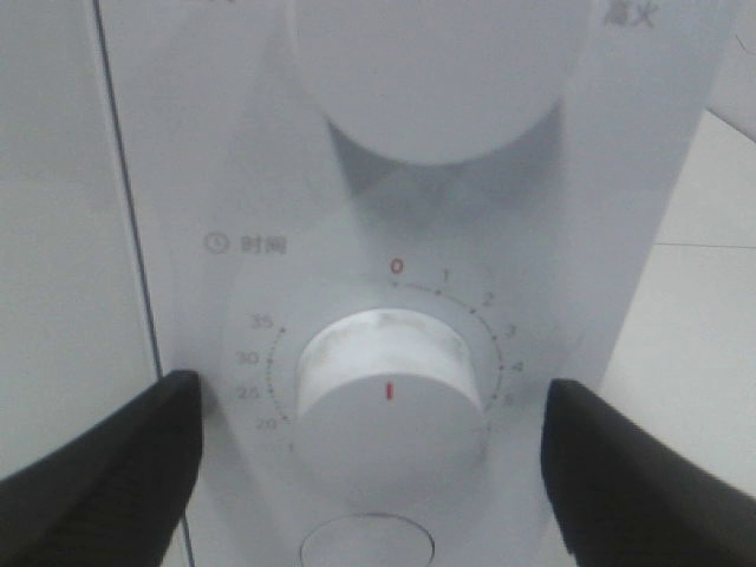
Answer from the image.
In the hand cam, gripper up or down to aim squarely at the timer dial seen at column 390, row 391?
Up

